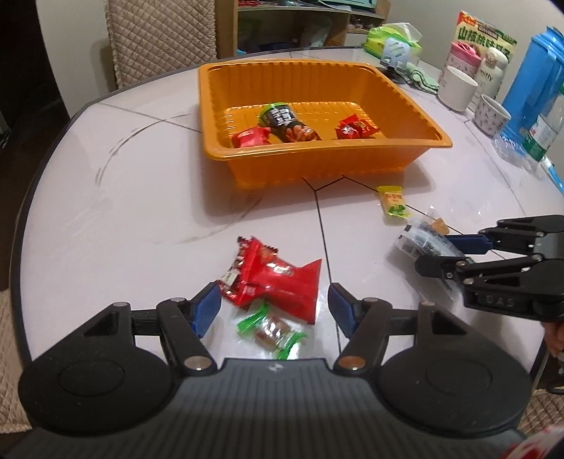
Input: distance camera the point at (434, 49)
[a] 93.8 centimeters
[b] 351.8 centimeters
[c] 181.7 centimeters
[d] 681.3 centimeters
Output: [a] 93.8 centimeters
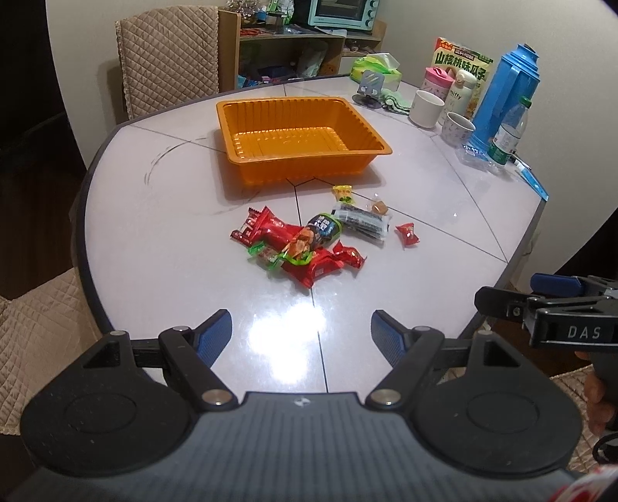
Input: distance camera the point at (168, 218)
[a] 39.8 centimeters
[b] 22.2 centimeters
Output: [a] 39.8 centimeters
